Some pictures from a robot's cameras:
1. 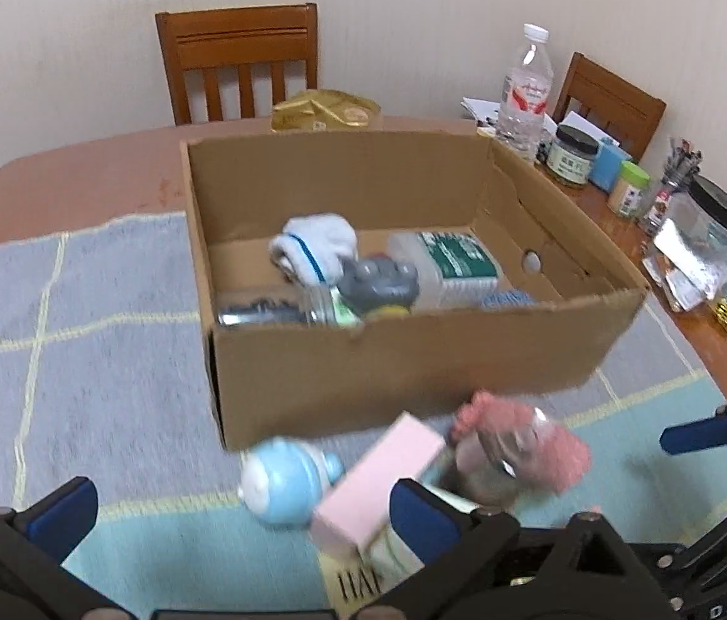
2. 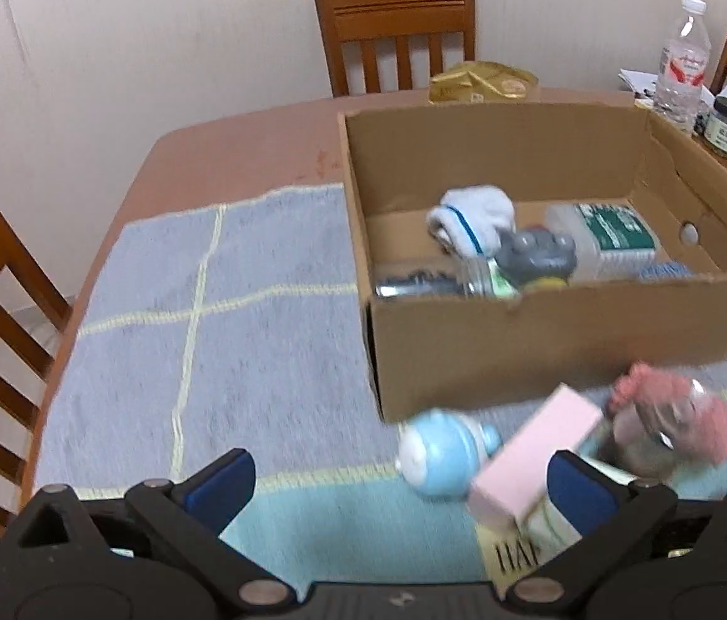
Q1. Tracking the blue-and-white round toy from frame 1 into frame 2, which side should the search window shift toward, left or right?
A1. right

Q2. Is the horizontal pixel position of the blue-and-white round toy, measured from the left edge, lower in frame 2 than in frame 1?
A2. no

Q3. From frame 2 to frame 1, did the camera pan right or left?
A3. right

